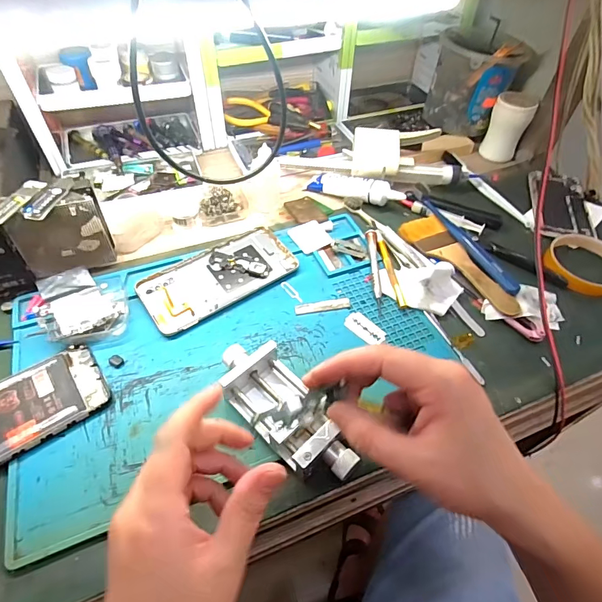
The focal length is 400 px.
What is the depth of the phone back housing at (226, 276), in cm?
42.3
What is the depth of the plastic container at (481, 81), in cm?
59.7
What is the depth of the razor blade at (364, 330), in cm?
39.1
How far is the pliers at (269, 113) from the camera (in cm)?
61.1
